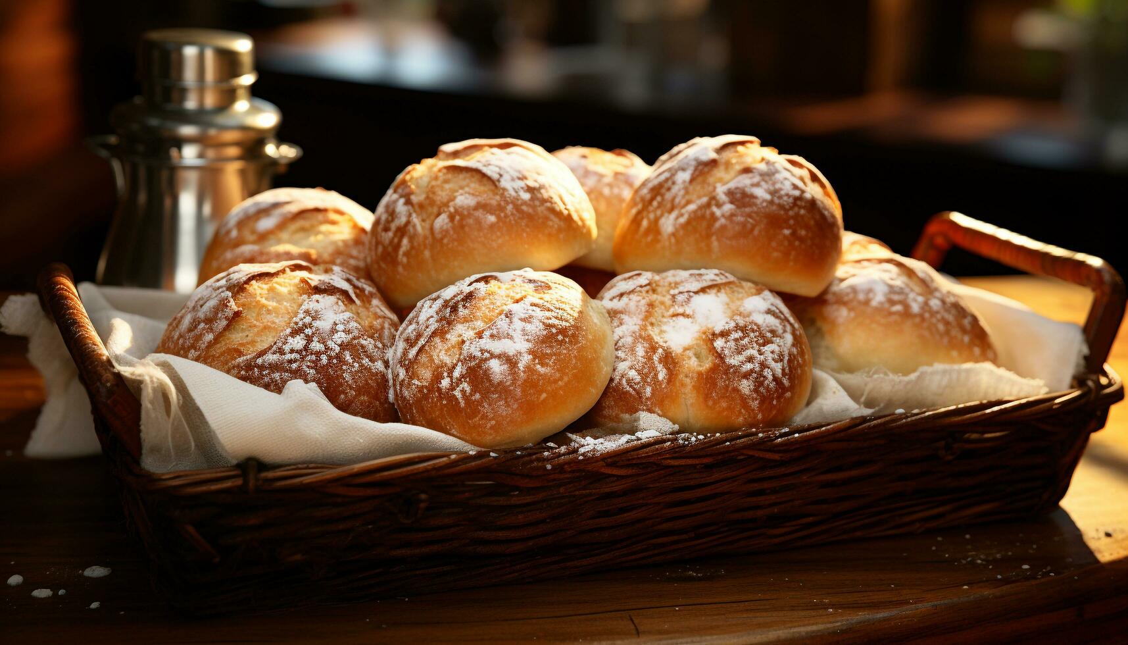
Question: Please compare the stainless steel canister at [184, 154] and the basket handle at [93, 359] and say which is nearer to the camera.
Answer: It's the basket handle.

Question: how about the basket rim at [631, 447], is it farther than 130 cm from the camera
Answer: no

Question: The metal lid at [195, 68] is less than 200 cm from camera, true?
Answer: yes

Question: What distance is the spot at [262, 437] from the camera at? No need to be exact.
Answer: About 64 cm from the camera.

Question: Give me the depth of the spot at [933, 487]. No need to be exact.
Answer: I'd estimate 75 cm.

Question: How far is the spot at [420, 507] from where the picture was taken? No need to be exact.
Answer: About 66 cm.

